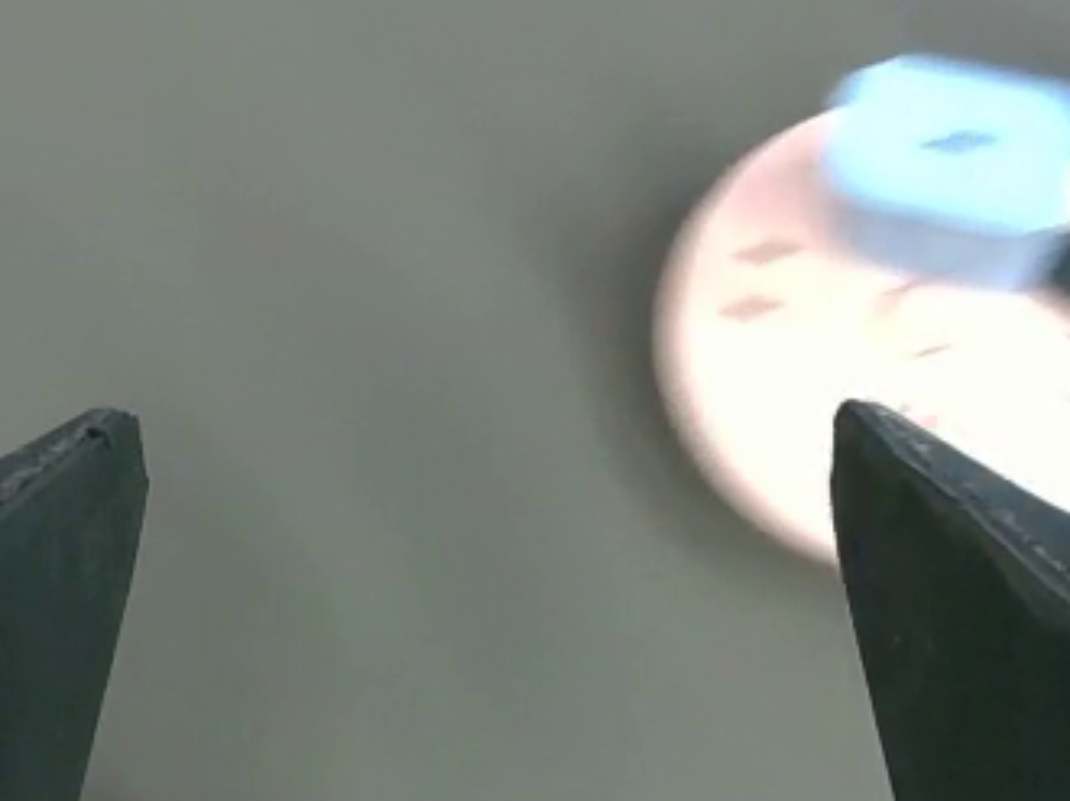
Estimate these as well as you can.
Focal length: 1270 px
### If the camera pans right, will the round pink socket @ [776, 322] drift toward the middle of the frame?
yes

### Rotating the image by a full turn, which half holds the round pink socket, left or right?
right

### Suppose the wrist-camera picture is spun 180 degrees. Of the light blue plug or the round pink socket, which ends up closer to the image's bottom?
the light blue plug

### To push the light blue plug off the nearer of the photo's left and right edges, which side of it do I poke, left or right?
left

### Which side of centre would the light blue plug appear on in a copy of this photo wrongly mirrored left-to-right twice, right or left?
right

